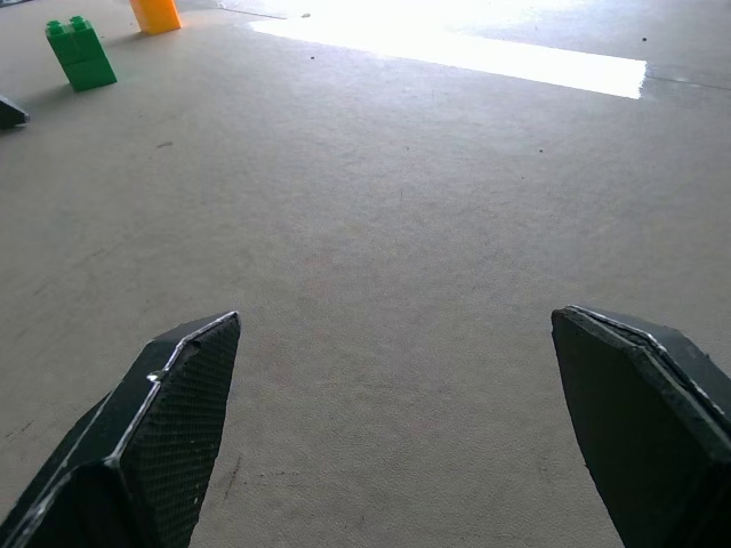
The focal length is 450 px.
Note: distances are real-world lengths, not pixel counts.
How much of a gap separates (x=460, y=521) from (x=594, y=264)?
3.89 inches

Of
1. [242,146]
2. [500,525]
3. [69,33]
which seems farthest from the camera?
[69,33]

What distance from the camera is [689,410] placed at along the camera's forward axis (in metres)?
0.060

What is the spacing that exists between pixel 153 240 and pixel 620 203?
193mm

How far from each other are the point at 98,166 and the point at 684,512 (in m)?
0.277

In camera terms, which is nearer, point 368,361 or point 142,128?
point 368,361

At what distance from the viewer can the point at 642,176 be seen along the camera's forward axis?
0.623ft

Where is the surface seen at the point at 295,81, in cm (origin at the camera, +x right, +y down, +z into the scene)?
(-4.3, -13.0, 30.5)

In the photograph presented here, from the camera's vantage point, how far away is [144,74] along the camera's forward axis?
1.128ft

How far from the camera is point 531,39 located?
0.320 metres

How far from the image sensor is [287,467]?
115mm

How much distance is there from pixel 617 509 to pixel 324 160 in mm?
189

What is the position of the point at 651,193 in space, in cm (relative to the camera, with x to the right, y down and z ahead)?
(11.9, -3.2, 18.1)

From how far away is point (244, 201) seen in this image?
0.206m

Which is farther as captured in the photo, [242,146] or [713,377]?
[242,146]

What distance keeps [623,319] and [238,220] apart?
0.155 meters

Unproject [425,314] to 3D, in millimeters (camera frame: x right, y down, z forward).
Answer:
(22, 14, 149)

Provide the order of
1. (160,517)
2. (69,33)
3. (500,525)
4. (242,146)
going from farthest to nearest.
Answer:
(69,33)
(242,146)
(500,525)
(160,517)

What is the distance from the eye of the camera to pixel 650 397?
0.215ft

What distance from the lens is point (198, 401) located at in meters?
0.077

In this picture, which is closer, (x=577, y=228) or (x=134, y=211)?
(x=577, y=228)

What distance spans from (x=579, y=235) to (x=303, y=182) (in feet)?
0.397

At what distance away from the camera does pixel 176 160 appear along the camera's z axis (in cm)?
24.0
